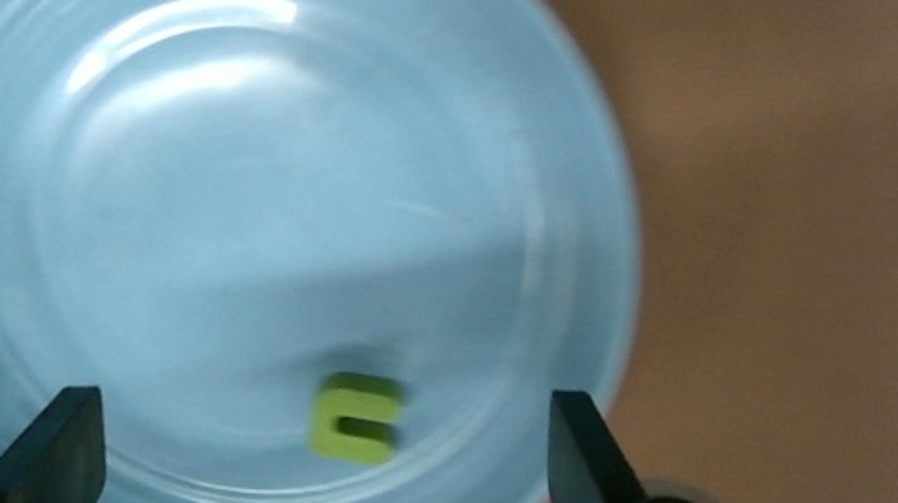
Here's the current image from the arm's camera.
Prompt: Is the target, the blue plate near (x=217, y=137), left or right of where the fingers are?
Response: Left.

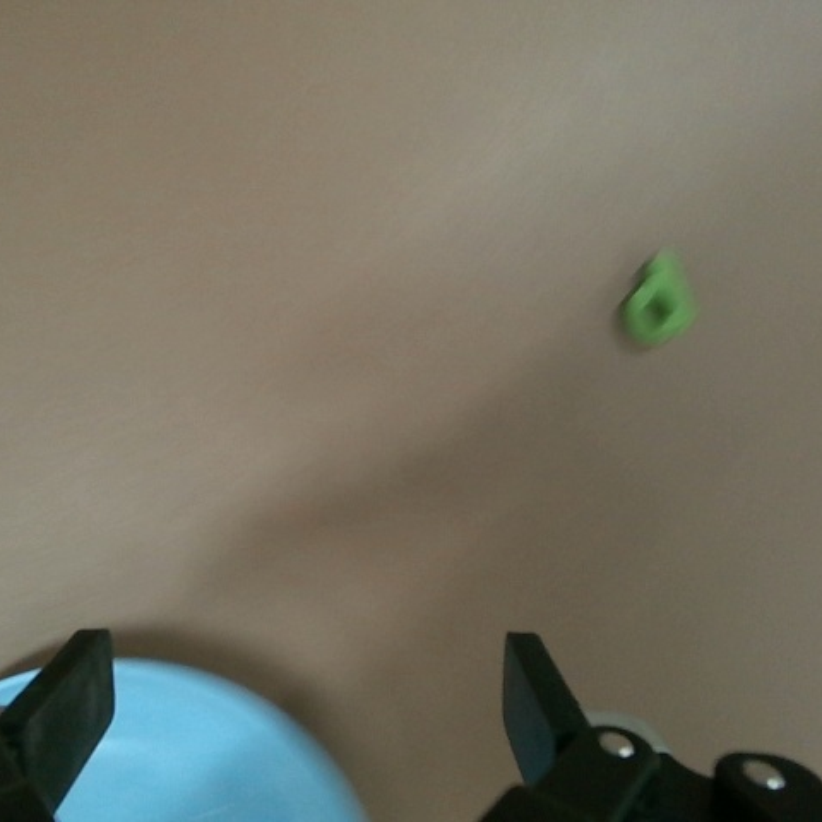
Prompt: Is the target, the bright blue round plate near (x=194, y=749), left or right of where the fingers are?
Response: Left.

